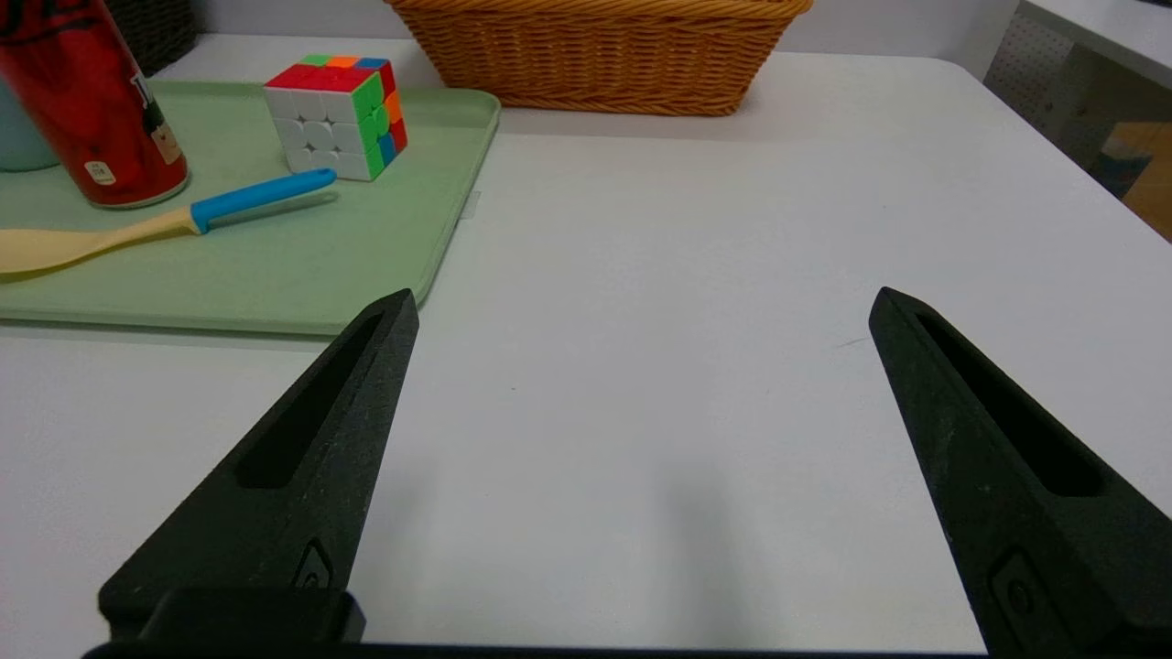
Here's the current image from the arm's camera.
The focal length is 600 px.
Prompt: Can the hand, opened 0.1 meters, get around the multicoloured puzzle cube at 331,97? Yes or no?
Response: Yes

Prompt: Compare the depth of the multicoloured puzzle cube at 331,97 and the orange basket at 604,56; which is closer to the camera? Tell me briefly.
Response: The multicoloured puzzle cube is in front.

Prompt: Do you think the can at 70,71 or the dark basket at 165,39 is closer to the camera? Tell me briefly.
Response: The can is closest.

